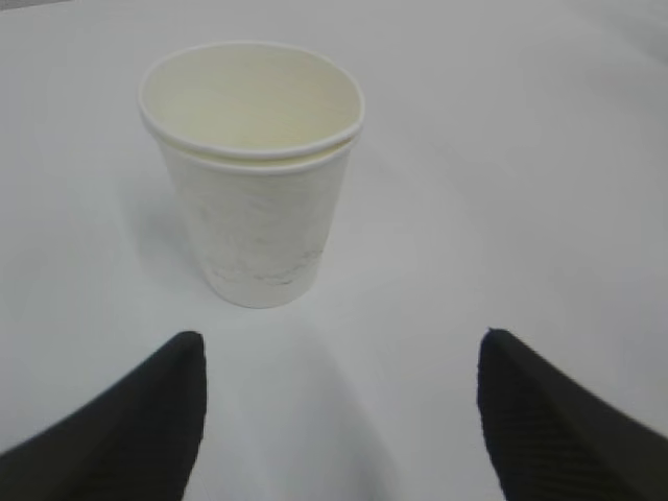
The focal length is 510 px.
What's the camera depth reading for the surface at (235, 215), in centimeters?
~17.4 cm
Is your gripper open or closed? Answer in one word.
Open
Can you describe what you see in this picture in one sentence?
A white cup stands upright on a plain, pale surface, with two dark gripper fingers reaching in from the bottom corners.
How much farther from the camera is the surface at (351, 222) than the cup at (256, 172), in centimeters?
~10.3 cm
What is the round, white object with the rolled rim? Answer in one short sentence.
It is a cup.
